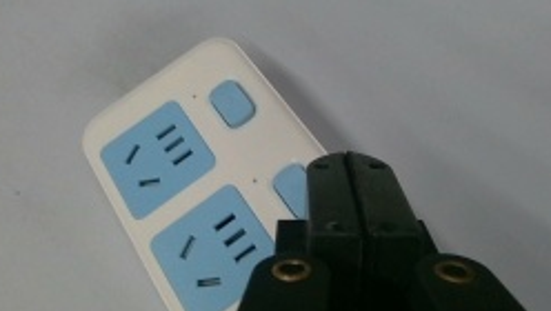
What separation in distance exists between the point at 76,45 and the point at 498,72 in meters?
0.19

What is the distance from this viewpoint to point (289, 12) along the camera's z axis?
0.22 meters

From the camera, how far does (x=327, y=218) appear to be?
3.18 inches

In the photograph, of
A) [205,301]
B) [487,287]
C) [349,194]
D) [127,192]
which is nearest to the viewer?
[487,287]

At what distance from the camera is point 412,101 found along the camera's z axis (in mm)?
190

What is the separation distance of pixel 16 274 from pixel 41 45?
0.374ft

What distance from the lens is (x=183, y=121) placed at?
175mm

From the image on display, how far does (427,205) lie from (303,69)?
0.253 feet

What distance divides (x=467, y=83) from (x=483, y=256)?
0.07 meters

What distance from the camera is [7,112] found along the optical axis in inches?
9.21

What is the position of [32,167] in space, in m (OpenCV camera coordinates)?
(-0.108, 0.005, 0.218)

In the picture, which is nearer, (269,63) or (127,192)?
(127,192)

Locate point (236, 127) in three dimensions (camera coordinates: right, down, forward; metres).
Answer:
(-0.013, -0.010, 0.169)

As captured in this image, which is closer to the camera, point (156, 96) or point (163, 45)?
point (156, 96)

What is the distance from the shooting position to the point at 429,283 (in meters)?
0.07

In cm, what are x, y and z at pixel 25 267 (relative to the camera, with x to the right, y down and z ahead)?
(-10.2, 4.6, 20.0)

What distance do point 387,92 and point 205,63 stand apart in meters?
0.07

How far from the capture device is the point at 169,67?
0.19m

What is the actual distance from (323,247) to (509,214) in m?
0.12

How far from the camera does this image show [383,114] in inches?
7.50

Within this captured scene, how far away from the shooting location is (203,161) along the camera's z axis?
0.17 metres

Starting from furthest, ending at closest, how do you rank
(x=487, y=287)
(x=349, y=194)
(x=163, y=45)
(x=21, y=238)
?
(x=163, y=45)
(x=21, y=238)
(x=349, y=194)
(x=487, y=287)

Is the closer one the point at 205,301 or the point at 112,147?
the point at 205,301
